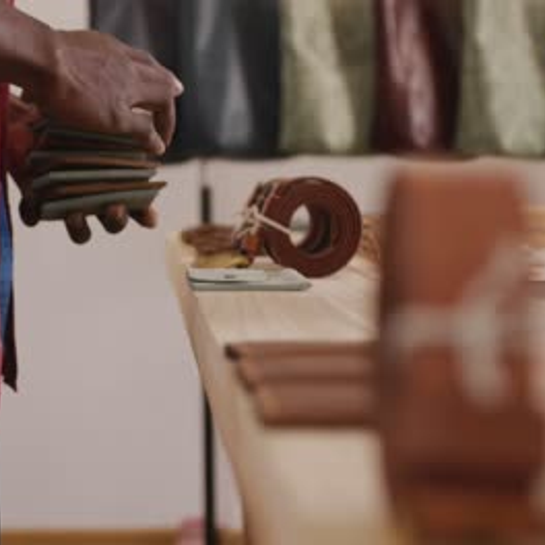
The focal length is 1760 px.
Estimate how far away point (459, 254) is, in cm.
83.9
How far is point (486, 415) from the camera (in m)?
0.830
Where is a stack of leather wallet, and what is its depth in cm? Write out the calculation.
Pixel: (85, 174)
Opposite edges: (29, 176), (155, 172)
Apparent size = √((155 − 29)² + (176 − 172)²) = 126 px
True size ≈ 10.6 cm
Depth = focal length × true size / apparent size = 1760 × 10.6 / 126 = 148.1 cm
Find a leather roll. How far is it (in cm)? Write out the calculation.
Pixel: (323, 226)
Opposite edges: (244, 226), (362, 234)
Apparent size = √((362 − 244)² + (234 − 226)²) = 118 px
True size ≈ 10.8 cm
Depth = focal length × true size / apparent size = 1760 × 10.8 / 118 = 161.1 cm
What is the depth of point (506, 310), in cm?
83.8
